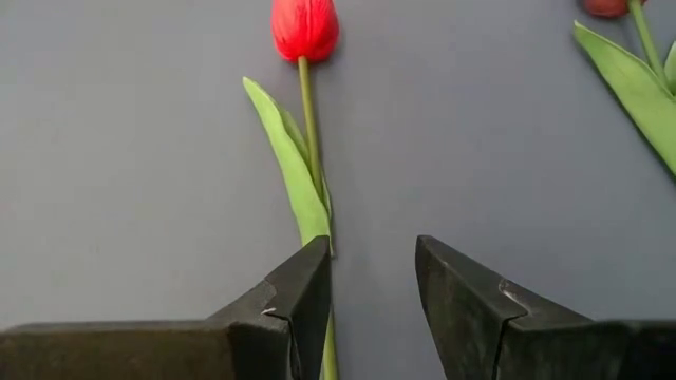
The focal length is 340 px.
**in the frame, does the slender stem at (311, 128) sit left or right of the leaf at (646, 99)?**
left

**one word, left or right: which side of the slender stem at (311, 128) is the green stem at (646, 32) on in the picture?**
right

**For reaching the green stem at (646, 32), does the slender stem at (311, 128) go up or down in the picture?**
up

